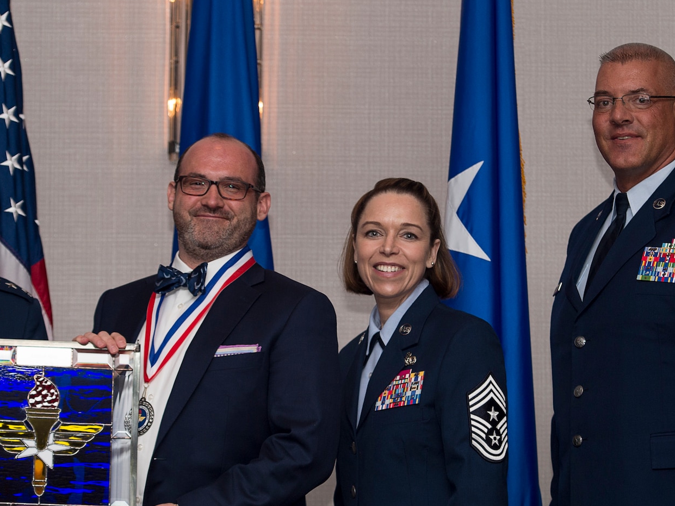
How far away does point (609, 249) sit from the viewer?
2557 millimetres

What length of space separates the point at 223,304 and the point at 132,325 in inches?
10.7

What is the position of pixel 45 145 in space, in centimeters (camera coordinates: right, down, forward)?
(-119, -44, 403)

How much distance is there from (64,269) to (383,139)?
4.64 feet

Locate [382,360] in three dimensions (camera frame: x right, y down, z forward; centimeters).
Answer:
(11, 28, 257)

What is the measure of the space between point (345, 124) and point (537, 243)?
3.06 ft

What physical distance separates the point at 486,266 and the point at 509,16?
93cm

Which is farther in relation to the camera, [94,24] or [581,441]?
[94,24]

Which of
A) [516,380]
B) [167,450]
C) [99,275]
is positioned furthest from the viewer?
[99,275]

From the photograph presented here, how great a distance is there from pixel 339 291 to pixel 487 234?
0.82 meters

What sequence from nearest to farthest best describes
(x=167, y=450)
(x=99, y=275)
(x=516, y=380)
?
(x=167, y=450), (x=516, y=380), (x=99, y=275)

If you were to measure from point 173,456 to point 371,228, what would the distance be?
0.81 m

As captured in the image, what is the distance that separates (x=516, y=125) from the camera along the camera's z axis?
3612mm

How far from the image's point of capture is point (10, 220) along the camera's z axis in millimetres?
3525

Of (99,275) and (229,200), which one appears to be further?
(99,275)

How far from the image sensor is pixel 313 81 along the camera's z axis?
4.15m

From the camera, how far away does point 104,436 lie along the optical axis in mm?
2203

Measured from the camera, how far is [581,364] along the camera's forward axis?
250cm

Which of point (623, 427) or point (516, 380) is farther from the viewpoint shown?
point (516, 380)

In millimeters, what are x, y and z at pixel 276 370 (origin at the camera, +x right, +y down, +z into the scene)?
(-147, 285, 2388)

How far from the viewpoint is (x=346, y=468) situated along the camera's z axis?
256 centimetres

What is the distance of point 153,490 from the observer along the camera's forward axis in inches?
92.0

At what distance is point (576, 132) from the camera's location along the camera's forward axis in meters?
4.23
